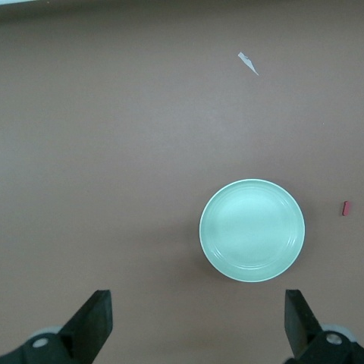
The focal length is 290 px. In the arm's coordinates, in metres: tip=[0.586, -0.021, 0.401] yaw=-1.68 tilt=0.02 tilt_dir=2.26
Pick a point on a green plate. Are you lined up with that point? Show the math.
Green plate: pixel (251, 229)
Going straight down, the gripper lands at: (215, 197)
Error right in the picture ≈ 0.068 m
Error up in the picture ≈ -0.067 m
Picture right, in the arm's axes = (cos(yaw), sin(yaw)) = (cos(-1.68), sin(-1.68)) = (-0.109, -0.994)
Picture up, in the arm's axes = (-sin(yaw), cos(yaw)) = (0.994, -0.109)
Move = error right · picture right + error up · picture up = 0.068 · (-0.109, -0.994) + (-0.067) · (0.994, -0.109) = (-0.074, -0.060) m
Target = tip + move = (0.586, -0.021) + (-0.074, -0.060) = (0.512, -0.081) m
Distance to move = √((-0.074)² + (-0.060)²) = 0.095 m
Lined up (within 0.02 m)? 0.095 ≥ 0.02, so no
